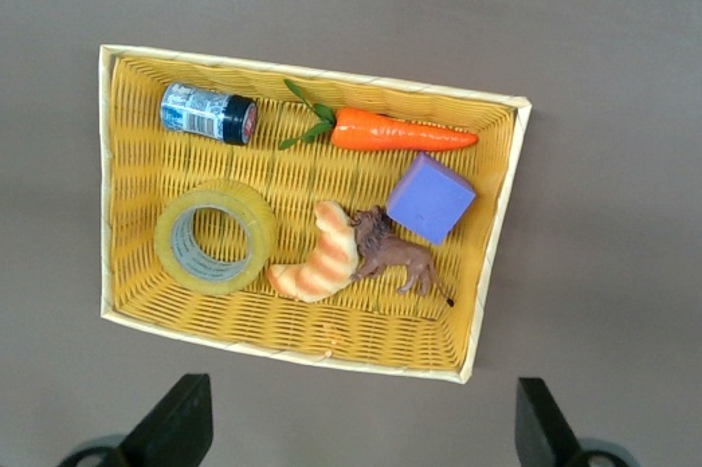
Prompt: Name the horizontal side of the croissant, as seen in the picture, where the gripper is.
Response: Right

Prompt: For the yellow woven tray near (375,329) to reach the location of the tape near (210,275), what distances along the camera's left/right, up/down and forward/back are needed?
Response: Left: 16.9 cm, up: 6.1 cm, back: 2.6 cm

Prompt: In this photo, is the carrot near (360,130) on the left or the right side of the gripper?
Response: Left

Prompt: Up or down: which image direction moves the gripper toward the carrot?
Response: Up

Prompt: Judging by the image, which way, down or up, should the croissant go to reach the carrot?
Response: Up

